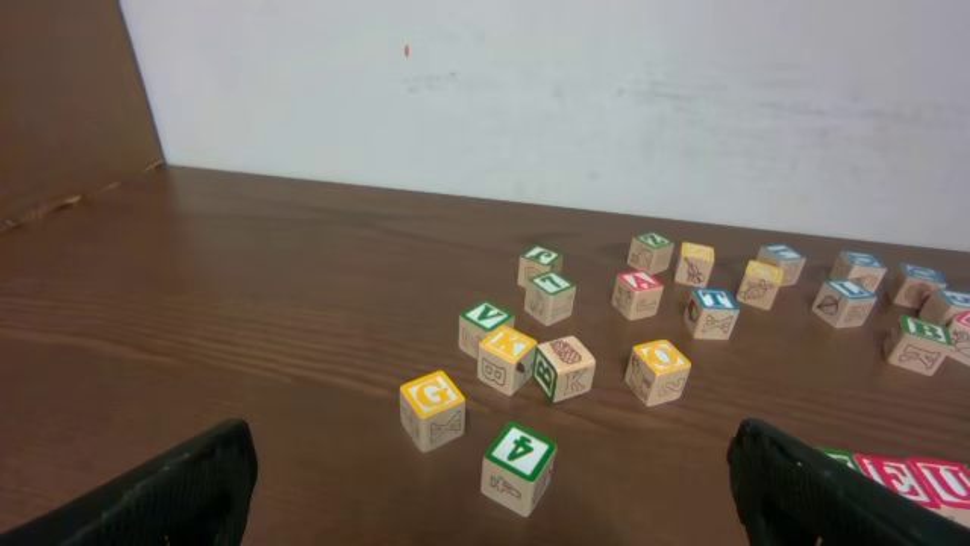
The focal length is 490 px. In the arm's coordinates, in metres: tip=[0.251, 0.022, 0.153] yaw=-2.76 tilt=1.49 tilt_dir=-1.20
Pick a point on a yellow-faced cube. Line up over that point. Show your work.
Yellow-faced cube: pixel (432, 401)
Where the gripper would land: below the picture
Offset right in the picture ≈ -0.023 m
Offset up in the picture ≈ 0.144 m
Picture right, in the arm's axes = (cos(yaw), sin(yaw)) = (cos(-2.76), sin(-2.76)) = (-0.928, -0.372)
Picture up, in the arm's axes = (-sin(yaw), cos(yaw)) = (0.372, -0.928)
Move = offset right × picture right + offset up × picture up = -0.023 × (-0.928, -0.372) + 0.144 × (0.372, -0.928) = (0.075, -0.125) m
New position = tip + move = (0.251, 0.022) + (0.075, -0.125) = (0.326, -0.103) m
Distance to move = √(0.075² + (-0.125)²) = 0.146 m
Lined up before moving (within 0.02 m)? 0.146 ≥ 0.02, so no
